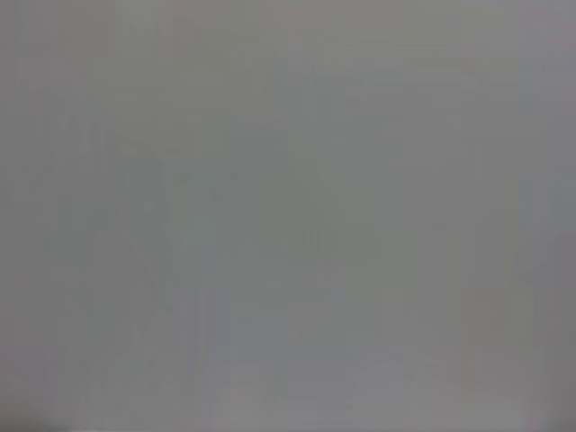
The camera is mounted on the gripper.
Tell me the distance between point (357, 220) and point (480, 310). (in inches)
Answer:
4.8 in
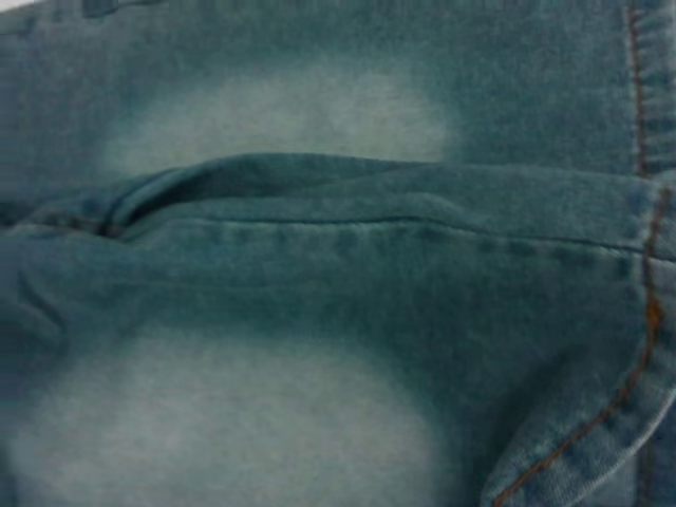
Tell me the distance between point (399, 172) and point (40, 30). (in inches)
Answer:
10.9 in
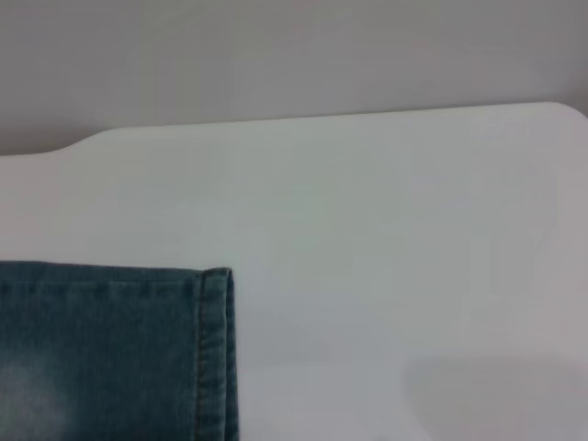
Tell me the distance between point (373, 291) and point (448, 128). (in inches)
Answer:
6.9 in
